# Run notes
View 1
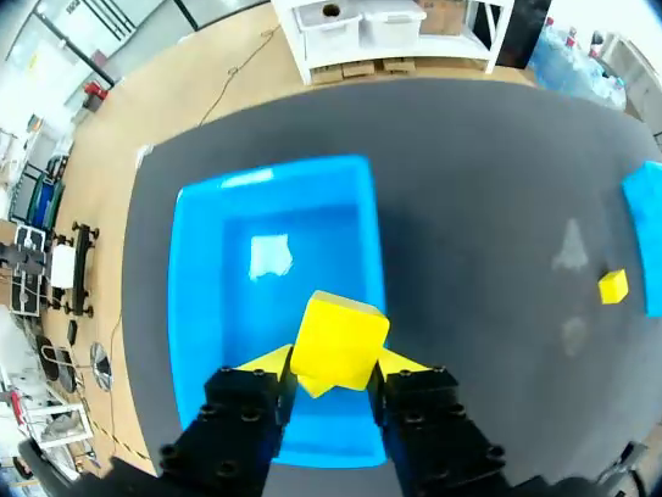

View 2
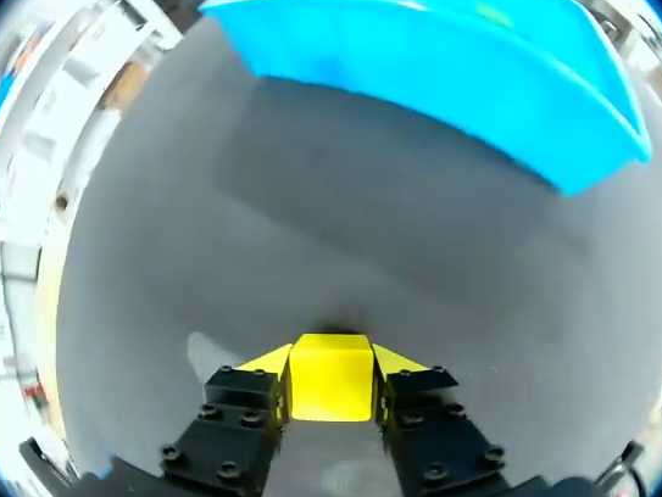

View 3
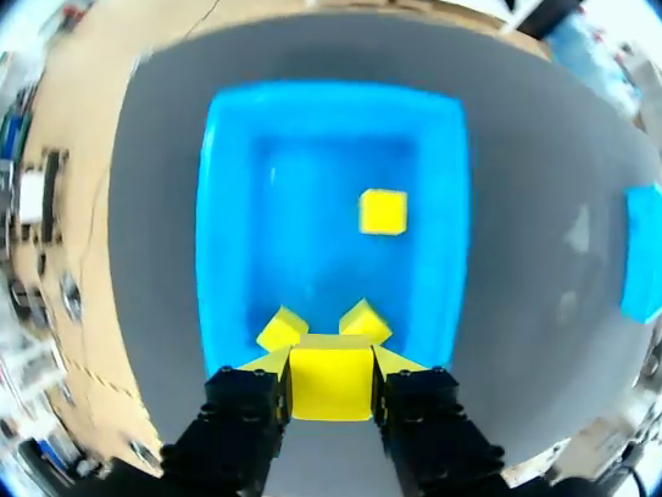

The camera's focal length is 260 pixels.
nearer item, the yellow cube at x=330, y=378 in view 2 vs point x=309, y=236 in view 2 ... The yellow cube at x=330, y=378 in view 2
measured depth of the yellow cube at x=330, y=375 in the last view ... 9.8 cm
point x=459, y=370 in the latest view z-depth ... 22.6 cm
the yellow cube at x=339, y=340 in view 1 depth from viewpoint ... 9.5 cm
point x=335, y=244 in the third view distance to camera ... 21.5 cm
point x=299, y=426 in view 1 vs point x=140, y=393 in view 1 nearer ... Point x=299, y=426 in view 1
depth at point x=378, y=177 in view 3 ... 21.0 cm
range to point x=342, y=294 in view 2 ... 12.2 cm
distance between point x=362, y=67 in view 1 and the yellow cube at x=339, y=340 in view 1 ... 146.6 cm
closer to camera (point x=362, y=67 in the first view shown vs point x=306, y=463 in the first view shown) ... Point x=306, y=463 in the first view shown
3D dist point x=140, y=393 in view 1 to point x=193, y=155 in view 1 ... 34.0 cm
